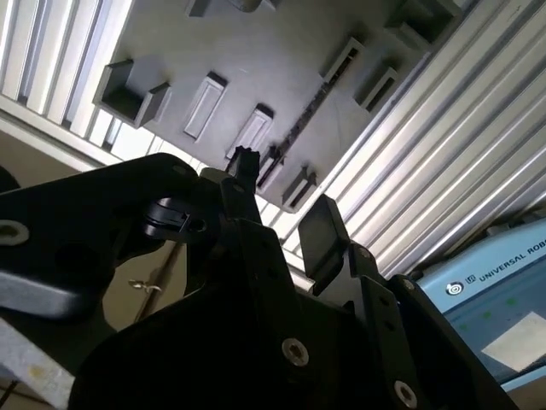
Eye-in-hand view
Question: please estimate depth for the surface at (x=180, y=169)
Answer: Approximately 10.5cm.

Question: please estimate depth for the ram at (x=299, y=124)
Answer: Approximately 29.4cm.

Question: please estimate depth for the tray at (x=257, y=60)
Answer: Approximately 27.0cm.

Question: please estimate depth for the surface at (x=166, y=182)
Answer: Approximately 9.7cm.

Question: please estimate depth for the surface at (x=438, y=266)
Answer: Approximately 34.3cm.

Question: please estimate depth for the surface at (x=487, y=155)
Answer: Approximately 30.7cm.

